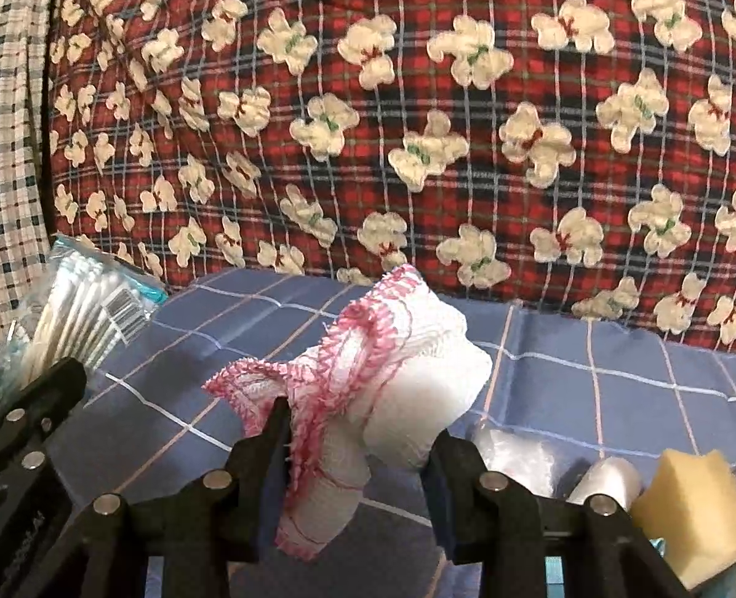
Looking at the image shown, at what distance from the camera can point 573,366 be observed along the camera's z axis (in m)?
0.287

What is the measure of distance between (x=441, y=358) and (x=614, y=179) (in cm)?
30.5

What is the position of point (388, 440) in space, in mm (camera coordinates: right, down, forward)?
(6, 37, 94)

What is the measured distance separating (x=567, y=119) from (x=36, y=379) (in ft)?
1.294

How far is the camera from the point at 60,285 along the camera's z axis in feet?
0.391

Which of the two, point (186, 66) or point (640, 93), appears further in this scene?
point (186, 66)

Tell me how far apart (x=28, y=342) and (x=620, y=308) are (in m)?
0.468

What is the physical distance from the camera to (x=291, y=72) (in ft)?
1.121

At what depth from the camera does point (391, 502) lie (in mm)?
179

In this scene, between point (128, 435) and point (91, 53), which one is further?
point (91, 53)

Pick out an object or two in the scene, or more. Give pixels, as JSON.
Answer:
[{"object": "yellow sponge", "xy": [692, 509]}]

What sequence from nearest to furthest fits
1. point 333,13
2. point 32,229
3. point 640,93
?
1. point 640,93
2. point 333,13
3. point 32,229

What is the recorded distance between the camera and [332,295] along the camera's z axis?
415 millimetres

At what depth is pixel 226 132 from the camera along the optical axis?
1.317 ft

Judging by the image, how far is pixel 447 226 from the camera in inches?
14.42

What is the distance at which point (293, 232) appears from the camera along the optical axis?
0.459 metres

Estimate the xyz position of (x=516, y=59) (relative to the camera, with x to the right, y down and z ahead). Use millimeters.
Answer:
(131, -209, 265)

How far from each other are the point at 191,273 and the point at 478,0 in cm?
54.5
